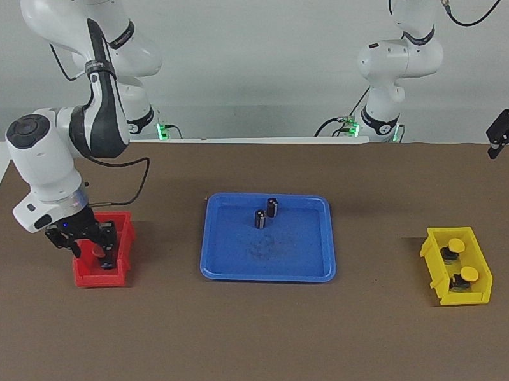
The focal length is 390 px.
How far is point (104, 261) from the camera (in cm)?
94.8
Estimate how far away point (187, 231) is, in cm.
104.5
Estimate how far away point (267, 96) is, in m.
1.860
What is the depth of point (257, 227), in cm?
105.1
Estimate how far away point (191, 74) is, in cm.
174.8
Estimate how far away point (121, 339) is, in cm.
87.4
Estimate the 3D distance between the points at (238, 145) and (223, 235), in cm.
34.3
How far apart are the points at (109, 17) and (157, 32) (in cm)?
65.5
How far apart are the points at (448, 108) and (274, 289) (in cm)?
153.5
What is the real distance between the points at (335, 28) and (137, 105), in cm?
89.6
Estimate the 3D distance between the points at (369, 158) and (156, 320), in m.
0.781
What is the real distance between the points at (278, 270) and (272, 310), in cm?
10.5
